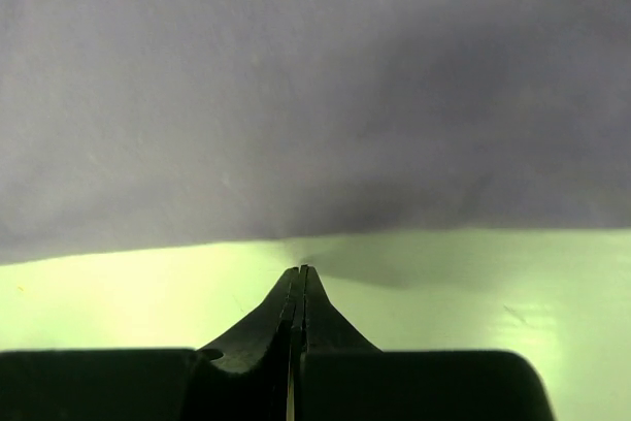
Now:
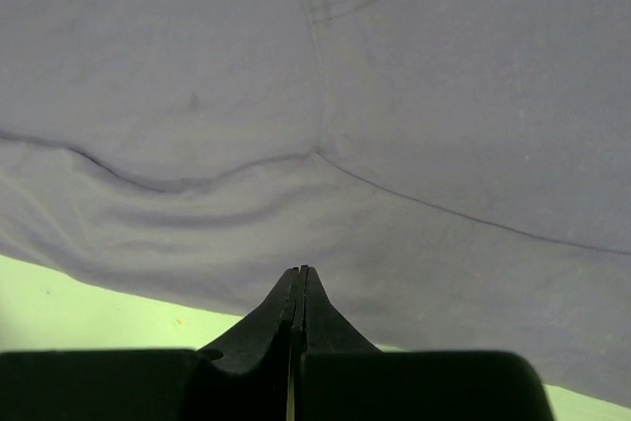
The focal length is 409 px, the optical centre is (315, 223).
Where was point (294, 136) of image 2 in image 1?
out of view
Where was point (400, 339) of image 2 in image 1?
[224, 231]
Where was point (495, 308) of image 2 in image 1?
[315, 122]
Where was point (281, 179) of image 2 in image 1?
out of view
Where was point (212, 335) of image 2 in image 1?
[53, 299]
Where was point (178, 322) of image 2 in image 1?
[18, 294]
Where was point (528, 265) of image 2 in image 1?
[326, 7]
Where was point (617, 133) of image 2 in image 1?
out of view
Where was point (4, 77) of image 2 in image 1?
out of view
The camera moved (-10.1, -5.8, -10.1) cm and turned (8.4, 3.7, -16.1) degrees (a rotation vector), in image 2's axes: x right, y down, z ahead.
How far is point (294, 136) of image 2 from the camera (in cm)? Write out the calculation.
Same point in image 1: out of view, so can't triangulate
Estimated depth ≈ 24.0 cm
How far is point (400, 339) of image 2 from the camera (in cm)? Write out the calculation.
Same point in image 1: (224, 231)
Lens distortion: small
Without the rotation = (224, 231) rotated by (-8.4, -3.7, 16.1) degrees = (188, 261)
Disparity in x = 188 - 400 = -212 px
Pixels from centre = 188 - 315 = -127 px
Depth = (focal length · move right - pixels from centre · move ahead) / disparity = (409 · (-10.1) - (-127) · (-10.1)) / (-212) = (-4130.9 - 1282.7) / (-212) = -5413.6 / (-212) = 25.5 cm
